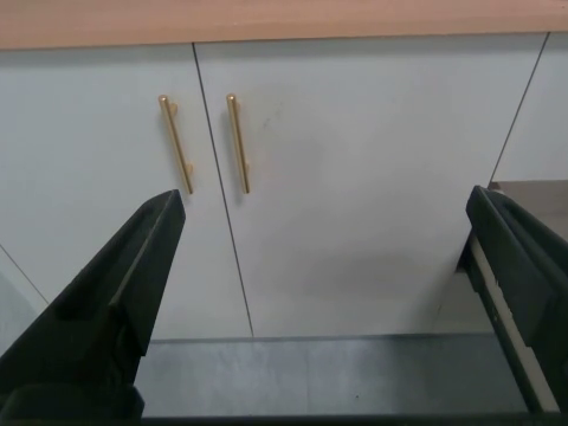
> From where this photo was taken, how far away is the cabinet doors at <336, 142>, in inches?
20.2 in, roughly.
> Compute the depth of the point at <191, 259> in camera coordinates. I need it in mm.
Close to 677 mm.
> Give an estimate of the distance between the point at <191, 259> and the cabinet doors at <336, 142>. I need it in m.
My estimate is 0.332 m.
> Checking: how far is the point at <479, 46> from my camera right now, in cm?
Close to 42.4 cm.
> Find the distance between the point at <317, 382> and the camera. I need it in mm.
It's about 885 mm away.
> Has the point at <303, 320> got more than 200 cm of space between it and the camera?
nope
